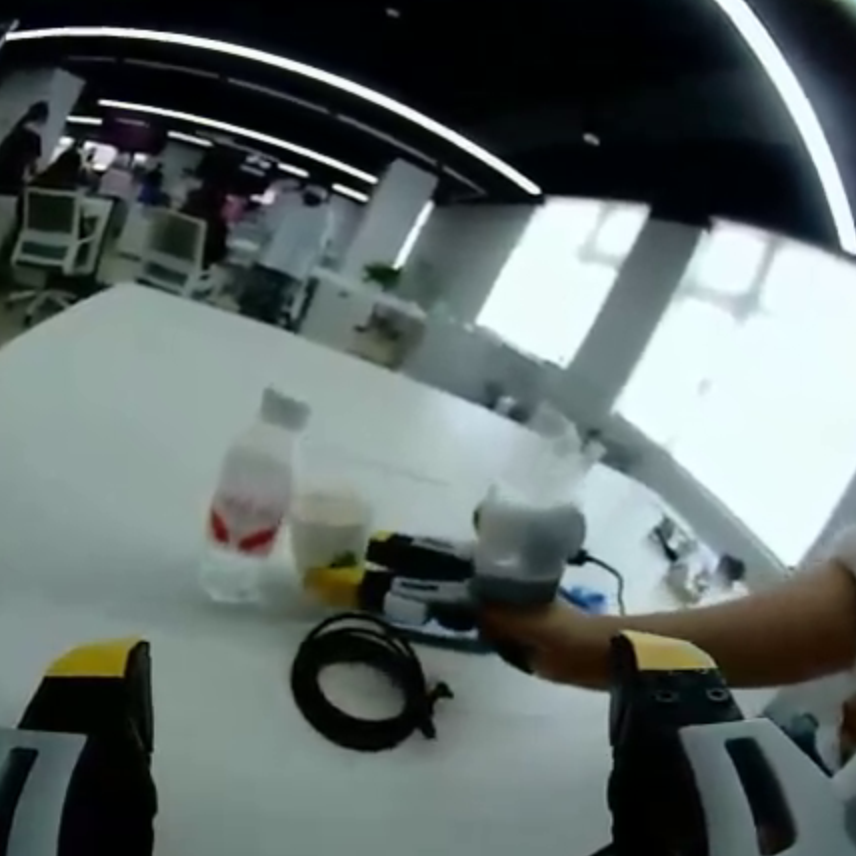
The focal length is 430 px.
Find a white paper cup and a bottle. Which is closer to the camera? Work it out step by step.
White paper cup: pixel (329, 519), depth ≈ 32.1 cm
Bottle: pixel (257, 475), depth ≈ 26.0 cm
Comparison: 26.0 < 32.1
Closer to the camera: bottle
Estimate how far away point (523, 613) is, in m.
0.28
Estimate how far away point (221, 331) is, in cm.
86.0
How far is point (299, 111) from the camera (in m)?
3.93
